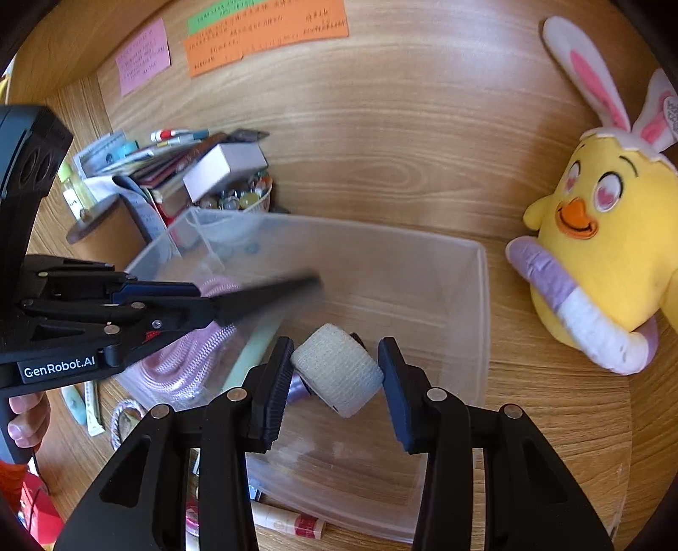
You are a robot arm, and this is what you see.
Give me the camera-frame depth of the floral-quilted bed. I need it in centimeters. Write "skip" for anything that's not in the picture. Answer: skip
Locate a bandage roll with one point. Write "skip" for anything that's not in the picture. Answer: (339, 369)
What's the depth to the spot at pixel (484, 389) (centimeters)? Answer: 8.8
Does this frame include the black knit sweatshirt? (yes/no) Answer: No.
